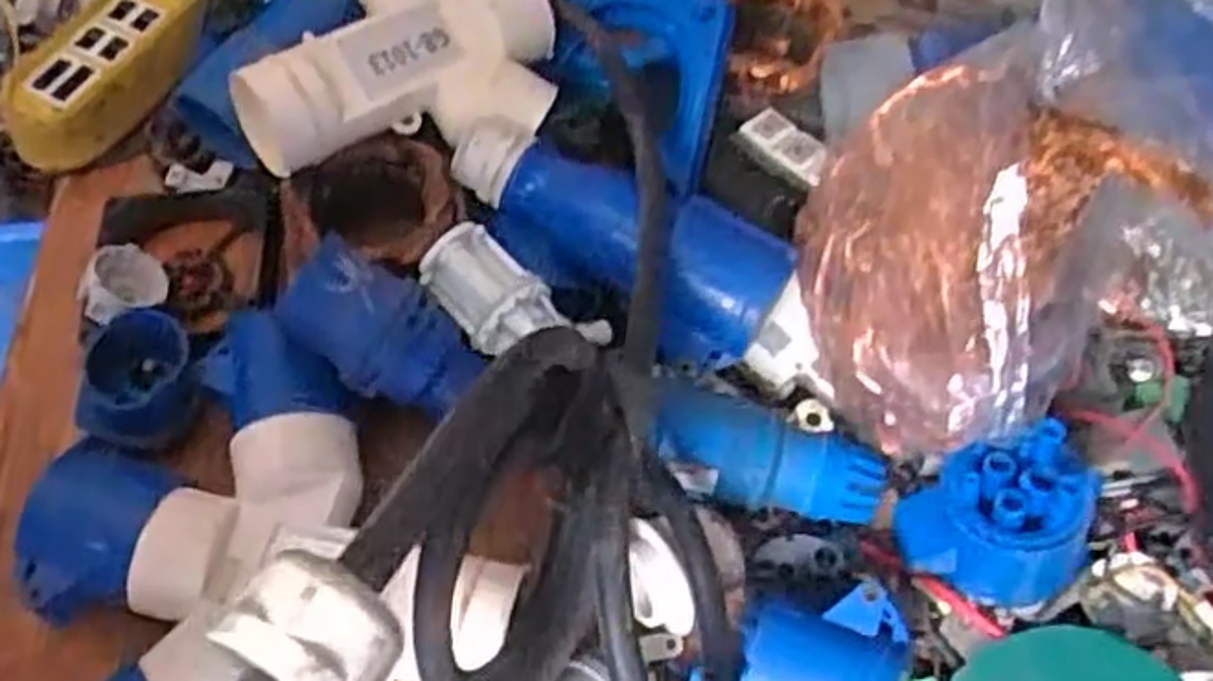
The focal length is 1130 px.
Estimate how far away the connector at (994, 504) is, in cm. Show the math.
Endpoints: (893, 516), (1095, 516)
Physical size ≈ 7.4 cm
Size in pixels = 1095 - 893 = 202 px
Depth = focal length · physical size / size in pixels = 1130 · 7.4 / 202 = 41.4 cm
